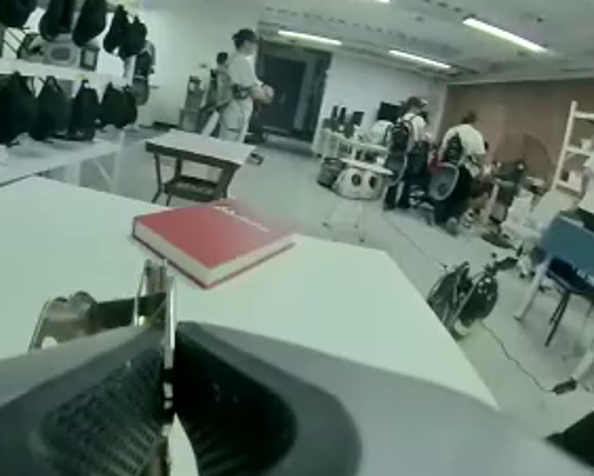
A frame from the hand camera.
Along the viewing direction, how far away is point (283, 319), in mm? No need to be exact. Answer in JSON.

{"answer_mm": 405}

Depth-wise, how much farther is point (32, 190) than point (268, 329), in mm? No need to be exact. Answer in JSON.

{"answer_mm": 104}

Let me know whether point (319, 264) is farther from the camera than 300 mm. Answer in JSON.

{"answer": true}

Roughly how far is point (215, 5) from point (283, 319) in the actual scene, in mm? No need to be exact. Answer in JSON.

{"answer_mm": 4879}

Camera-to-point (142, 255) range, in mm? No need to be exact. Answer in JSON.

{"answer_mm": 428}

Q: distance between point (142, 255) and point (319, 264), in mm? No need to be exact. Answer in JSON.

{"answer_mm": 294}

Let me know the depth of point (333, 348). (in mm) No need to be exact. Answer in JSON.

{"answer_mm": 387}

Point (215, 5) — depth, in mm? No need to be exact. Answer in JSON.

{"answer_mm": 3727}

